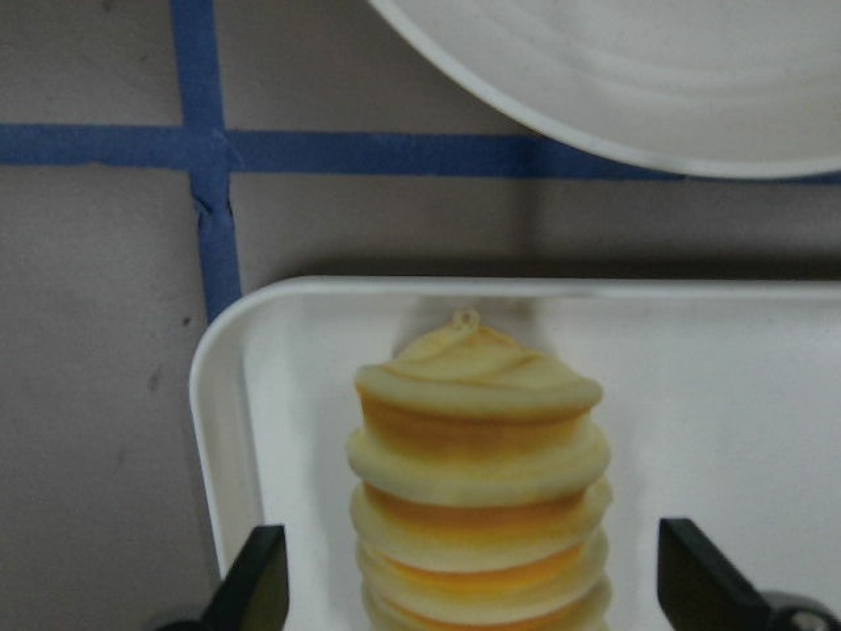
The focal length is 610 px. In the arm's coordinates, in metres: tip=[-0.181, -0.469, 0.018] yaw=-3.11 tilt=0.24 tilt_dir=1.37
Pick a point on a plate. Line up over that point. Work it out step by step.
Plate: pixel (723, 88)
Where the gripper would land: (469, 539)
Gap right in the image: about 0.054 m
Gap up in the image: about 0.111 m
Image right, in the arm's axes = (cos(yaw), sin(yaw)) = (cos(-3.11), sin(-3.11)) = (-1.000, -0.032)
Image up, in the arm's axes = (-sin(yaw), cos(yaw)) = (0.032, -1.000)
Move = gap right * image right + gap up * image up = 0.054 * (-1.000, -0.032) + 0.111 * (0.032, -1.000) = (-0.050, -0.113) m
New position = tip + move = (-0.181, -0.469) + (-0.050, -0.113) = (-0.231, -0.582) m
Length of the move = sqrt((-0.050)^2 + (-0.113)^2) = 0.124 m
Already lined up (within 0.02 m)? 0.124 >= 0.02, so no
